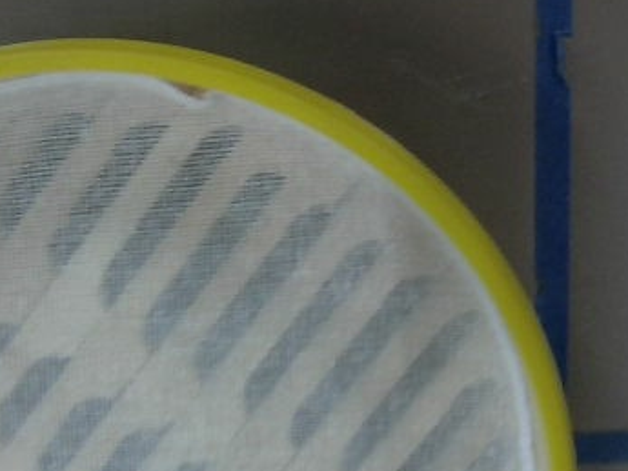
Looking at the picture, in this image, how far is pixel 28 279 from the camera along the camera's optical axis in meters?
0.219

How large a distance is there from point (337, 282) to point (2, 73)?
0.093 metres

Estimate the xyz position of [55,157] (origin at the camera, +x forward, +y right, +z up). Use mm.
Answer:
(212, -64, 19)

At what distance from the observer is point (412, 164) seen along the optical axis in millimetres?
179

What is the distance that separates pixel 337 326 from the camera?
0.713ft

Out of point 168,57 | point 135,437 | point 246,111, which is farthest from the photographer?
point 135,437

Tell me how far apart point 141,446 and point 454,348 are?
87 millimetres

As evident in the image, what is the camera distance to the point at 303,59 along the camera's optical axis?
23.5cm

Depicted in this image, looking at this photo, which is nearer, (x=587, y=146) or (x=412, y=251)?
(x=412, y=251)

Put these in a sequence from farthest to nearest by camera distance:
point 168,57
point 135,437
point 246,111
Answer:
1. point 135,437
2. point 246,111
3. point 168,57

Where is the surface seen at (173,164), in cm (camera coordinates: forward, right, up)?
(21.3, -3.5, 1.8)

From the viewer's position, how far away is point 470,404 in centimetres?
21.5

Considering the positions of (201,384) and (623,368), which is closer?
(201,384)

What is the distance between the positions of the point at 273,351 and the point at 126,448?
0.158 ft

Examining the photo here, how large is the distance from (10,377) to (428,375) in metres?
0.110

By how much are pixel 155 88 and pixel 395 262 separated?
72 millimetres

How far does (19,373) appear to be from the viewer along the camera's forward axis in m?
0.223

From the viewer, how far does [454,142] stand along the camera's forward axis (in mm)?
236

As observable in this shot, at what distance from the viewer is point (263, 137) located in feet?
0.680

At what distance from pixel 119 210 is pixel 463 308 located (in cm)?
9.0

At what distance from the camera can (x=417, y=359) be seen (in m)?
0.216

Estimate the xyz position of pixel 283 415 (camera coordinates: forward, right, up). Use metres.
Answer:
(0.222, -0.008, -0.048)
